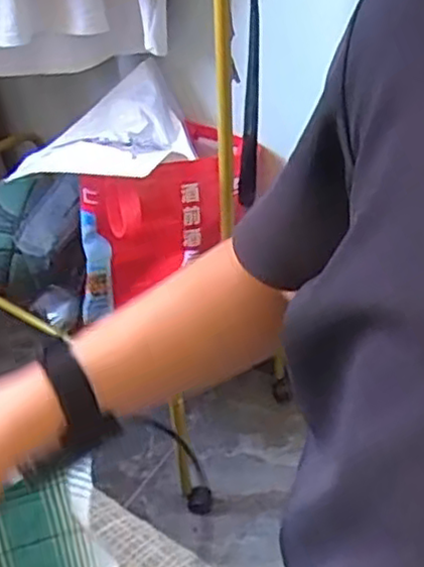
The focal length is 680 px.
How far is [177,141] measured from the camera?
1137mm

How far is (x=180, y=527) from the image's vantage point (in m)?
1.191

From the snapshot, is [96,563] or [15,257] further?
[15,257]

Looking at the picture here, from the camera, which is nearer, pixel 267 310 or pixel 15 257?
pixel 267 310

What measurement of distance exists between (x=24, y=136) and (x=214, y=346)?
0.902 metres

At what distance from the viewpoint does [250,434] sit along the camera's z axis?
4.369ft

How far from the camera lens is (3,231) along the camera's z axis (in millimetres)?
1131

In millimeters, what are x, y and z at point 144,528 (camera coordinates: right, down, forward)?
(-68, 248, 764)

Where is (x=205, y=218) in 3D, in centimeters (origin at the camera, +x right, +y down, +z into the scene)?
(-0.9, -10.2, 105.6)

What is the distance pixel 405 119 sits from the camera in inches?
9.24

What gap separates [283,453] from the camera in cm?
131.2

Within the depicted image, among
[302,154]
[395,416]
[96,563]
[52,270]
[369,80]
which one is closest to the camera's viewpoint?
[395,416]

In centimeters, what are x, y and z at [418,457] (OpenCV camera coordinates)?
(6.5, 5.3, 22.0)

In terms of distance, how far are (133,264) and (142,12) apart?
382 mm

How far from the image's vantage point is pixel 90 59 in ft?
3.322

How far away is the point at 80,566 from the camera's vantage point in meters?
0.653

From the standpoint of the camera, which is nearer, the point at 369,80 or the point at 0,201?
the point at 369,80

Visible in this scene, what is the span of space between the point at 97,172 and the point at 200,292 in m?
0.513

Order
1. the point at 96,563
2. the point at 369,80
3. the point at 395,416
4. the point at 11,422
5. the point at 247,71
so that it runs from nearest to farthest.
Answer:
the point at 395,416, the point at 369,80, the point at 11,422, the point at 96,563, the point at 247,71

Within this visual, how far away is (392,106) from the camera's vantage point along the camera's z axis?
0.241 metres

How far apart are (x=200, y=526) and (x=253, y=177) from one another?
58.4 centimetres

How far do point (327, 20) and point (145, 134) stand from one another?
334mm

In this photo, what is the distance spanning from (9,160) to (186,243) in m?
0.422
